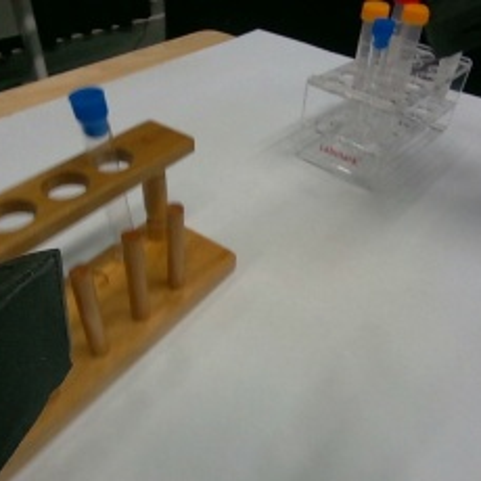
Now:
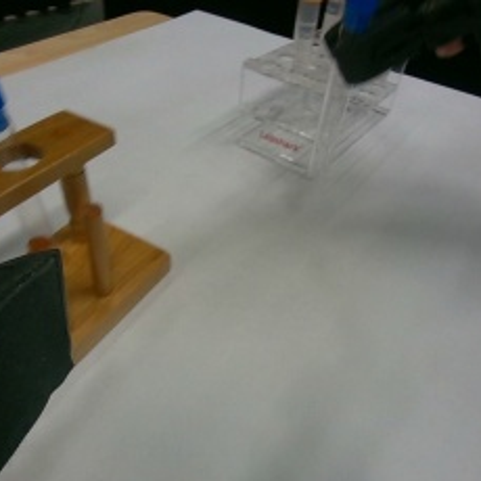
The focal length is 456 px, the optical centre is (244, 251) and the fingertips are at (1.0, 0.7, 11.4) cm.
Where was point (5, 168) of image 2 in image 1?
[101, 169]
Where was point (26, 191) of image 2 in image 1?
[116, 191]
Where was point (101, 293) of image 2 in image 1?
[174, 286]
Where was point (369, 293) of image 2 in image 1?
[422, 299]
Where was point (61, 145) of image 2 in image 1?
[149, 150]
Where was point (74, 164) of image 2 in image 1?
[159, 167]
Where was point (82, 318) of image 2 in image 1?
[155, 309]
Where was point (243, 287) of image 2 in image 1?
[302, 288]
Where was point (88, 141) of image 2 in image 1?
[172, 147]
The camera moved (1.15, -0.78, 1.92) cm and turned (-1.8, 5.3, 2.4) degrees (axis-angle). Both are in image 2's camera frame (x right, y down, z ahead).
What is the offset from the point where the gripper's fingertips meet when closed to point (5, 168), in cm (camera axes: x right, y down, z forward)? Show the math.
In image 1: (101, 169)
Lens distortion: small
Without the rotation = (101, 169) rotated by (1.8, -5.3, -2.4) degrees = (48, 158)
Disparity in x = 48 - 5 = 43 px
Pixels from centre = 48 - 244 = -196 px
Depth = (focal length × move right - pixels from centre × move ahead) / disparity = (456 × 1.15 - (-196) × 1.92) / 43 = (524.4 - (-376.32)) / 43 = 900.72 / 43 = 20.9 cm
Right of the camera ≈ -11.1 cm
Down from the camera ≈ -3.9 cm
From the fingertips = (right, down, depth) - fingertips = (-11.1, -3.9, 20.9) - (1.0, 0.7, 11.4) = (-12.1, -4.6, 9.5) cm
Would the fingertips close on that exact spot? no
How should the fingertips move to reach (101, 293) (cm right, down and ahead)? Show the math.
In image 1: (174, 286)
Lens distortion: small
Without the rotation = (174, 286) rotated by (1.8, -5.3, -2.4) degrees = (132, 276)
Disparity in x = 132 - 101 = 31 px
Pixels from centre = 132 - 244 = -112 px
Depth = (focal length × move right - pixels from centre × move ahead) / disparity = (456 × 1.15 - (-112) × 1.92) / 31 = (524.4 - (-215.04)) / 31 = 739.44 / 31 = 23.9 cm
Right of the camera = (x - centre x) × depth / focal length = (101 - 244) × 23.9 / 456 = -7.5 cm
Down from the camera = (y - centre y) × depth / focal length = (293 - 251) × 23.9 / 456 = 2.2 cm
From the fingertips = (right, down, depth) - fingertips = (-7.5, 2.2, 23.9) - (1.0, 0.7, 11.4) = (-8.5, 1.5, 12.5) cm
Would the fingertips close on that exact spot? no
